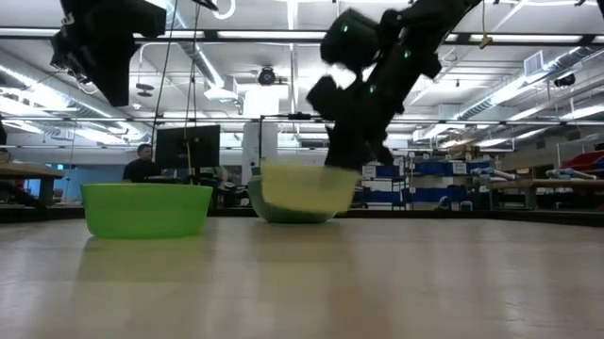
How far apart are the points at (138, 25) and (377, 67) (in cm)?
28.0
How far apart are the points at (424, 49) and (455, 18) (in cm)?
4.8
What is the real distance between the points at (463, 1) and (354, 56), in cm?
15.3
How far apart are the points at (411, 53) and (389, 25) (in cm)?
4.5
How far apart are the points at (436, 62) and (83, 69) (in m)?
0.444
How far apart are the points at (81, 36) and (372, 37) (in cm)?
35.5
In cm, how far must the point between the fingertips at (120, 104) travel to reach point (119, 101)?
1.7
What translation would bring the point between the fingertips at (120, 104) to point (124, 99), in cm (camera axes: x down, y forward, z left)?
-0.4, -1.2, -1.2
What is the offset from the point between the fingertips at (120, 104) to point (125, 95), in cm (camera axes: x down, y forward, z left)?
-0.8, -1.2, -1.4
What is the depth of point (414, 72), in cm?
38.8
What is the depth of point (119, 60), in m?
0.376
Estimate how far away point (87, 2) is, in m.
0.343
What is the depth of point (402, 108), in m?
0.408
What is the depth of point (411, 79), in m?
0.390
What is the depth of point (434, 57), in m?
0.389
